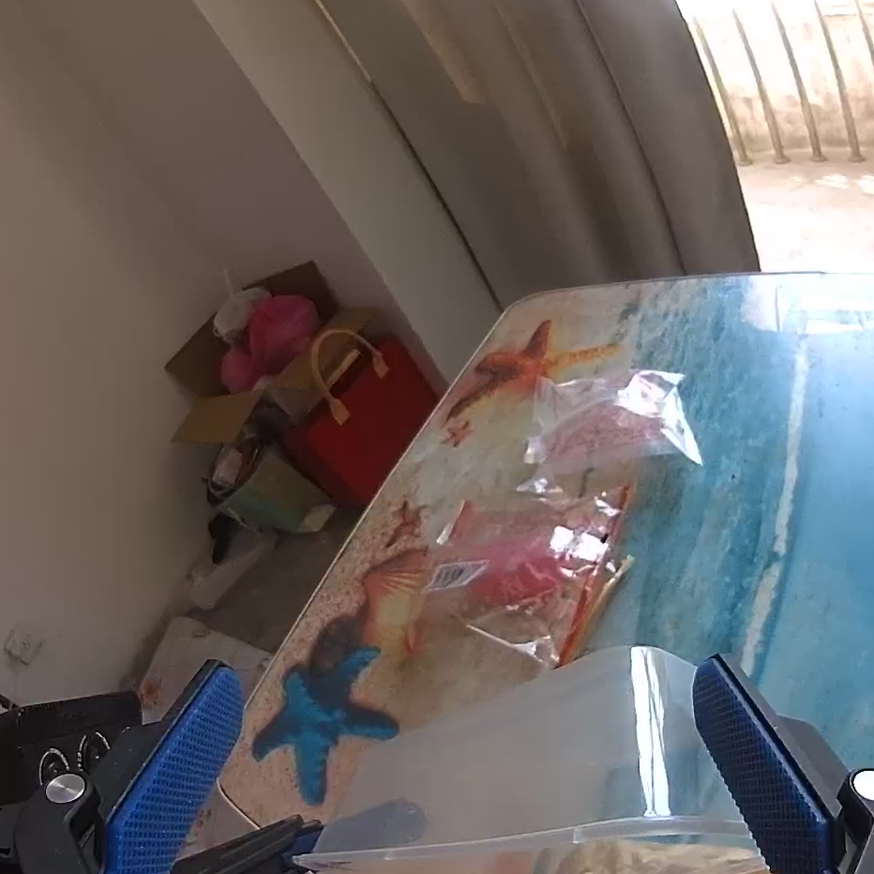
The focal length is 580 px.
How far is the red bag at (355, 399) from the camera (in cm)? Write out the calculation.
Real size ≈ 36.5 cm
Edges: (306, 473), (397, 339)
Apparent size = √((397 - 306)² + (473 - 339)²) = 162 px
Distance from the camera = focal length × real size / apparent size = 580 × 36.5 / 162 = 130.7 cm
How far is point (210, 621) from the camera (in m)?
1.291
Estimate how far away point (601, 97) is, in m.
0.818
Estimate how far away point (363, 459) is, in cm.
127.6
